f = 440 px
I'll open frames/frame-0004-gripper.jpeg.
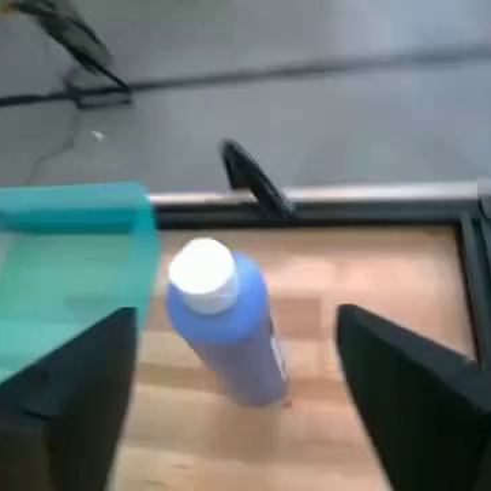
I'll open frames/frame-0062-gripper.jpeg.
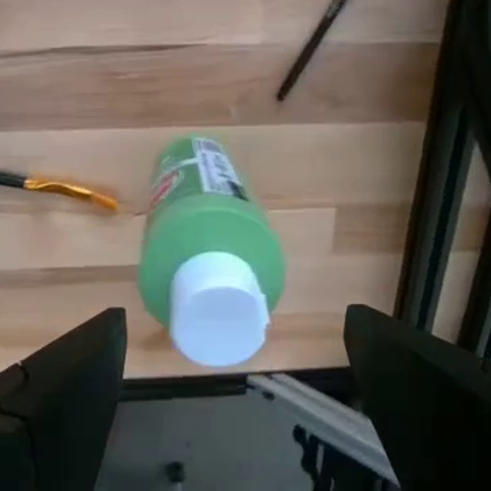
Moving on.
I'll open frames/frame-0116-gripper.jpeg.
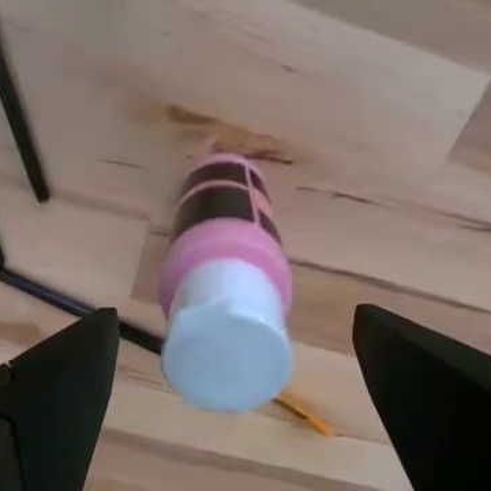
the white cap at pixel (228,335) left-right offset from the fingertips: 0.005 meters left.
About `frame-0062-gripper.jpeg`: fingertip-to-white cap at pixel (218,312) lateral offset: 0.006 meters left.
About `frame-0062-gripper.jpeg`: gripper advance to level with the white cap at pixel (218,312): 0.010 meters.
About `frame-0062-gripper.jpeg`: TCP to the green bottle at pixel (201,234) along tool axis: 0.032 meters.
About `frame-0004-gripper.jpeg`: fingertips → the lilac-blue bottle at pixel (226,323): 0.091 meters.
